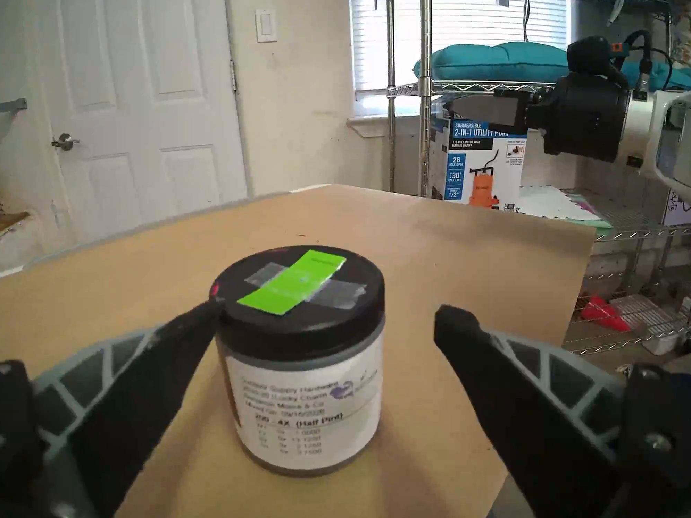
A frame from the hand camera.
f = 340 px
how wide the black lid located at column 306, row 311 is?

Somewhere near 59 mm.

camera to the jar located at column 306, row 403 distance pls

It's about 117 mm away.

